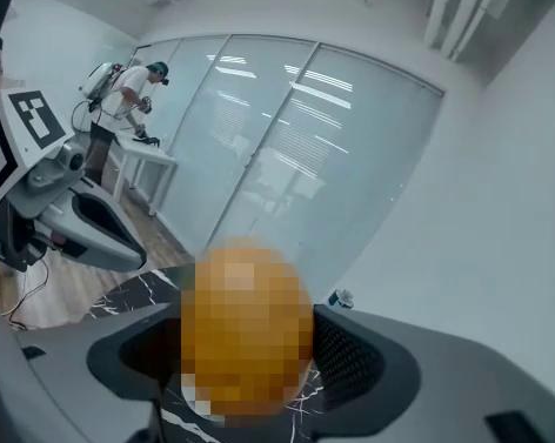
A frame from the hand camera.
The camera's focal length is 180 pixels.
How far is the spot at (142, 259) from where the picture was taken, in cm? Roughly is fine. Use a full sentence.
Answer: Relative to the camera, the spot at (142, 259) sits at a depth of 14 cm.
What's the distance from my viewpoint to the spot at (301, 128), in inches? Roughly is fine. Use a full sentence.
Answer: The depth of the spot at (301, 128) is 52 in.
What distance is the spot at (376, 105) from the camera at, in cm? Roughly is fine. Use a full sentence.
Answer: The distance between the lens and the spot at (376, 105) is 112 cm.
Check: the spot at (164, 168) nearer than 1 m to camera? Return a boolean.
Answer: false
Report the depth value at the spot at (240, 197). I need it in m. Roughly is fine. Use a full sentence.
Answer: The depth of the spot at (240, 197) is 1.53 m.
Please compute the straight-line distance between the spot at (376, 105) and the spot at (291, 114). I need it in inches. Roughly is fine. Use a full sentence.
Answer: The segment joining the spot at (376, 105) and the spot at (291, 114) has a length of 26 in.
